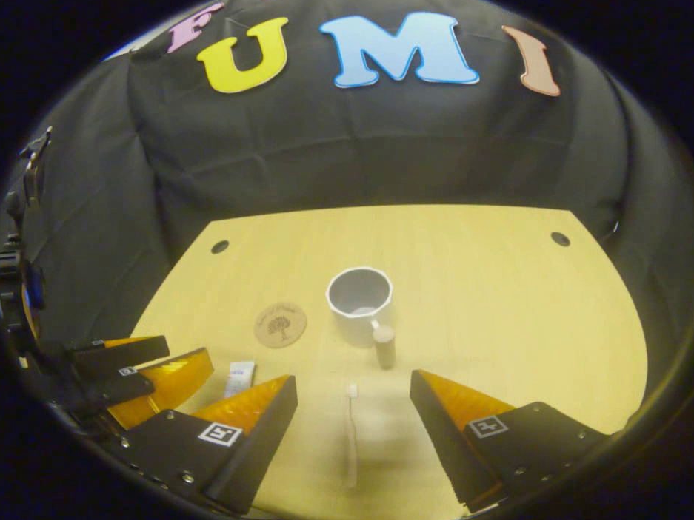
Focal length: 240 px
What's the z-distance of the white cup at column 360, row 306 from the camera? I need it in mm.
332 mm
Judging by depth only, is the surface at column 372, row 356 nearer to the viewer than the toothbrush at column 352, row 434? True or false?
false
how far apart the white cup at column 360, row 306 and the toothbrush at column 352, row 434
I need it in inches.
7.7 in
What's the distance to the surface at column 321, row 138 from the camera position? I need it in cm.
61.4 cm
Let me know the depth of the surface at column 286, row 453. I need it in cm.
19.5 cm
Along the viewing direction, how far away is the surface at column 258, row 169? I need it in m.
0.729 m
